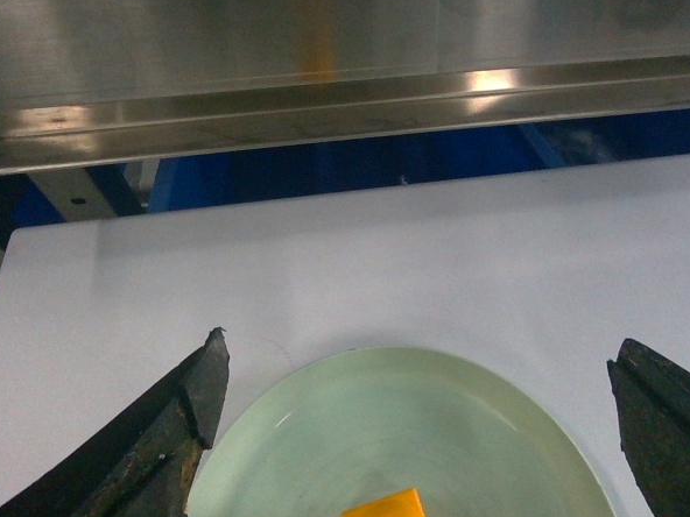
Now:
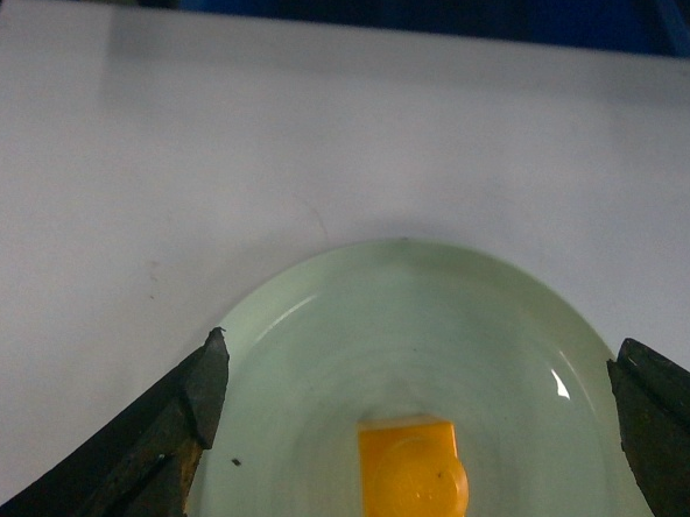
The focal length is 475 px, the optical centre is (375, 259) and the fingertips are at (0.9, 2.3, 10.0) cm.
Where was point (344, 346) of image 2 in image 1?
[321, 452]
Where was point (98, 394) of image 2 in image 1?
out of view
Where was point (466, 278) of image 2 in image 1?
[414, 373]
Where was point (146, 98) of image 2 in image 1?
[131, 284]
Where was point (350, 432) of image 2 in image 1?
out of view
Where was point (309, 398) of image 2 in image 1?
[299, 505]
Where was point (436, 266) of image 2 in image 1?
[387, 367]
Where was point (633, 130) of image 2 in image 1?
[517, 231]
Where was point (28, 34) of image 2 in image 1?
[31, 255]
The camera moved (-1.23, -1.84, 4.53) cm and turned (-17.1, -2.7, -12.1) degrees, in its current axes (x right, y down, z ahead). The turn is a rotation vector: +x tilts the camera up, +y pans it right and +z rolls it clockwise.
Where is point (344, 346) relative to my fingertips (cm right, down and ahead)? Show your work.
Same point in image 1: (321, 452)
Lens distortion: small
Corrected for the turn = (321, 452) rotated by (17.1, 2.7, 12.1) degrees = (324, 289)
Parallax in y = 289 - 346 = -57 px
Pixels from centre = 289 - 259 = 30 px
Depth = (focal length * move down - pixels from centre * move ahead) / parallax = (475 * (-1.84) - 30 * 4.53) / (-57) = (-874 - 135.9) / (-57) = -1009.9 / (-57) = 17.7 cm
Right of the camera = (x - centre x) * depth / focal length = (344 - 375) * 17.7 / 475 = -1.2 cm
Down from the camera = (y - centre y) * depth / focal length = (346 - 259) * 17.7 / 475 = 3.2 cm
Offset = (right, down, depth) - fingertips = (-1.2, 3.2, 17.7) - (0.9, 2.3, 10.0) = (-2.1, 0.9, 7.7) cm
Between the fingers? no
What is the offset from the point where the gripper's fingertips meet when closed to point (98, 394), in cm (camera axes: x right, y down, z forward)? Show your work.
Same point in image 1: out of view, so can't triangulate
Estimated depth ~ 17.9 cm
Right of the camera = (x - centre x) * depth / focal length = (98 - 375) * 17.9 / 475 = -10.4 cm
Down from the camera = (y - centre y) * depth / focal length = (394 - 259) * 17.9 / 475 = 5.1 cm
Offset = (right, down, depth) - fingertips = (-10.4, 5.1, 17.9) - (0.9, 2.3, 10.0) = (-11.3, 2.8, 7.9) cm
Between the fingers? no
